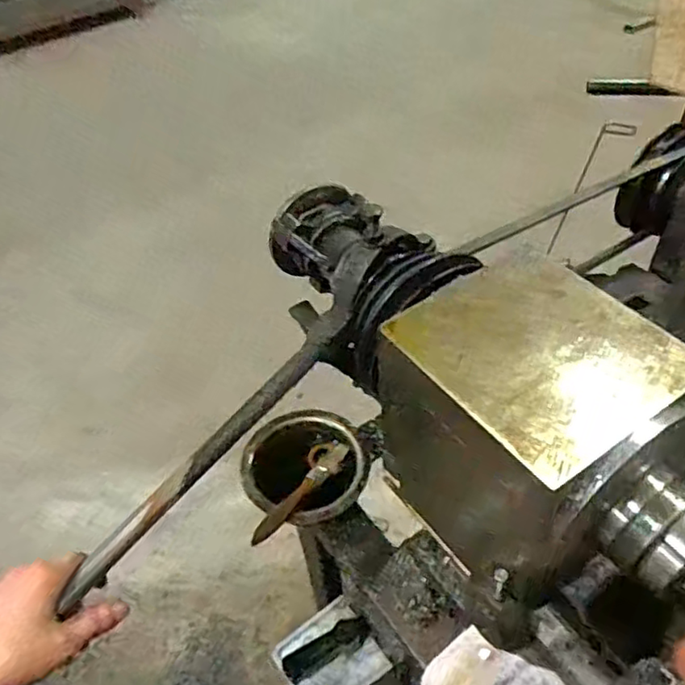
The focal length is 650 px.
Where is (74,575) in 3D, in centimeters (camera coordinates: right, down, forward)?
(-18.8, 16.4, 45.8)

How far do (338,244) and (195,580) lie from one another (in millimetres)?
1093

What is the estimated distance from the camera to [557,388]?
434 mm

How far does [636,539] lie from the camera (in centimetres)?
40.4

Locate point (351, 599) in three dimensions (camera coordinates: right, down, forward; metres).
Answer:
(0.009, 0.269, 0.681)

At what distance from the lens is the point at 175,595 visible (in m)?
1.439

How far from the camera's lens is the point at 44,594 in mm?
443

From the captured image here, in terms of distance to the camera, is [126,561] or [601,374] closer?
[601,374]

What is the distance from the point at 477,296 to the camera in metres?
0.498

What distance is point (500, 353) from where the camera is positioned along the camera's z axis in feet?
1.507

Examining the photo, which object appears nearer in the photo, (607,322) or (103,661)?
(607,322)

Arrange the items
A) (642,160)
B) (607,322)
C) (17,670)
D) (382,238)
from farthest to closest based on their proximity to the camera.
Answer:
1. (642,160)
2. (382,238)
3. (607,322)
4. (17,670)

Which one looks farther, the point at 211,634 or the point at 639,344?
the point at 211,634

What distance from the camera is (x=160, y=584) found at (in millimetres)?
1425

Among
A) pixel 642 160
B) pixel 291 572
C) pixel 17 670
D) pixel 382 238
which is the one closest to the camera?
pixel 17 670

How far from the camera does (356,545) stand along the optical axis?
69.6 cm

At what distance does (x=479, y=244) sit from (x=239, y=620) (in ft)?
3.511

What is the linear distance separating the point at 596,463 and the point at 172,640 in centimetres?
120.3

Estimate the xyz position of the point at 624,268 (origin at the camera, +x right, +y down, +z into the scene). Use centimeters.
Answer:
(41.1, -10.8, 93.8)

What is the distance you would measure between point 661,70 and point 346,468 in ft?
2.389

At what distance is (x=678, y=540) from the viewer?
0.396 meters

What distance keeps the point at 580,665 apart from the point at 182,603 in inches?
45.61

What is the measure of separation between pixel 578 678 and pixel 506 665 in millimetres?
104
